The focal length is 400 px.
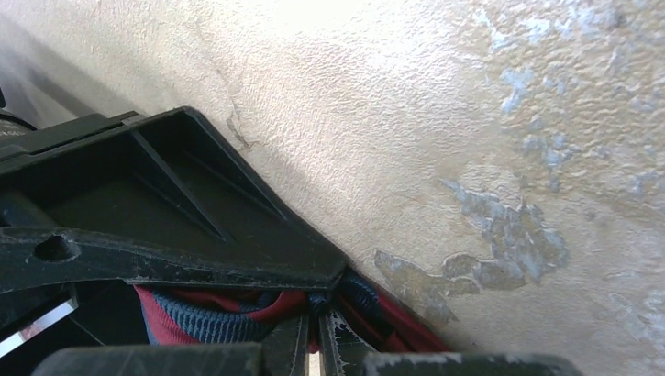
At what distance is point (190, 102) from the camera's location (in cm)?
14.1

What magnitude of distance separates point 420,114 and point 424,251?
0.04 m

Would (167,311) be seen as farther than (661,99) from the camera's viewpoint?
Yes

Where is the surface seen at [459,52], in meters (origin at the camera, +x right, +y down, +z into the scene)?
(0.026, -0.027, 0.082)

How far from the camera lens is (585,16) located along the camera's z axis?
0.07 meters

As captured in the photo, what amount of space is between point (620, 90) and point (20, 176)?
0.13 metres

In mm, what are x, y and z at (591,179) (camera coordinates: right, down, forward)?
(51, -2, 80)

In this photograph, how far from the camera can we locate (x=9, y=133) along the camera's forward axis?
13.2 cm

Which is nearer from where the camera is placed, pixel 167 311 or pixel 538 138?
pixel 538 138

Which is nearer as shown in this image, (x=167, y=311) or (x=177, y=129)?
(x=167, y=311)

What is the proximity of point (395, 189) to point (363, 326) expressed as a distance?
50mm

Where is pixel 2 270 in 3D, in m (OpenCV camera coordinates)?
(-0.079, 0.020, 0.091)

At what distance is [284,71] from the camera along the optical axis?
0.11 m

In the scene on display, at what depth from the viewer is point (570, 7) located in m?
0.07

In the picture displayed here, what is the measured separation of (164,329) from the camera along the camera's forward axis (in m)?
0.12

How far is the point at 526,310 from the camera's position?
4.05 inches

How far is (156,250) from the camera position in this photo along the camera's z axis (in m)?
0.10

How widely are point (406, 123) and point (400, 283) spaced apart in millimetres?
54

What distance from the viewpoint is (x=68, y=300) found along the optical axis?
5.76 inches

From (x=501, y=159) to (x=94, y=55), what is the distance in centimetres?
16.2

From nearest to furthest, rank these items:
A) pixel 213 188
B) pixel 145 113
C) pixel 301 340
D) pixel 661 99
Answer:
pixel 661 99, pixel 301 340, pixel 213 188, pixel 145 113

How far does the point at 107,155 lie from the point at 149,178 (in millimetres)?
14

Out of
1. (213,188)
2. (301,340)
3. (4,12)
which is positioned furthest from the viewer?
(4,12)
